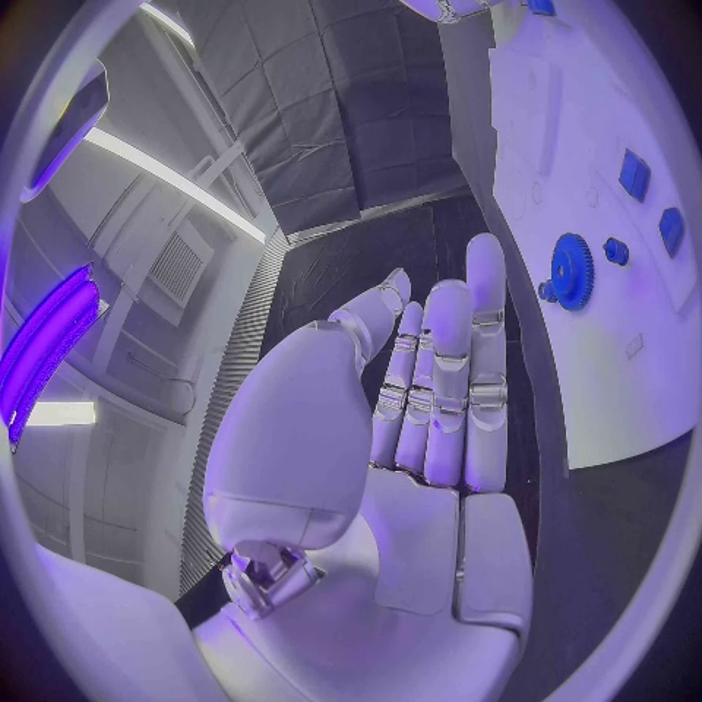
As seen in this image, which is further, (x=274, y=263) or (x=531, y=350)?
(x=274, y=263)

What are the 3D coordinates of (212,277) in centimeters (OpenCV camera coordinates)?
(-146.3, -62.0, 170.5)

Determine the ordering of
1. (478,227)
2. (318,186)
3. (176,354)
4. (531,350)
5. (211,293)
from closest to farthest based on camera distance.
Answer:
(531,350) → (478,227) → (318,186) → (176,354) → (211,293)

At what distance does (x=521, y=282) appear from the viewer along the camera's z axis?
0.758 feet

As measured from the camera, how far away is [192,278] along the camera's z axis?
4.796ft

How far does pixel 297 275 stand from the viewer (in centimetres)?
123.3

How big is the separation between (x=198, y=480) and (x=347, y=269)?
1387 millimetres

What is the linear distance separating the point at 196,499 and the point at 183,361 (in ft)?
3.219

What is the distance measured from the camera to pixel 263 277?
142.9cm

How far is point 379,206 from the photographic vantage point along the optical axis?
1185 millimetres

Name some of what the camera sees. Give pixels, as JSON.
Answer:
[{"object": "blue gear", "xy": [566, 271]}]

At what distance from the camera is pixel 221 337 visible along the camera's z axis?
1.396 meters

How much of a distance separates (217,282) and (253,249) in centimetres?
47.0

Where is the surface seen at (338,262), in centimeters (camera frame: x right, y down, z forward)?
(-9.1, -41.7, 111.5)

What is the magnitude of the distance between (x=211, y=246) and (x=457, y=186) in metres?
2.267

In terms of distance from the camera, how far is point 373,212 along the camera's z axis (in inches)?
46.84

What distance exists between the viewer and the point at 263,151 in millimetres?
871

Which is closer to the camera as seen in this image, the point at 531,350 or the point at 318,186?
the point at 531,350
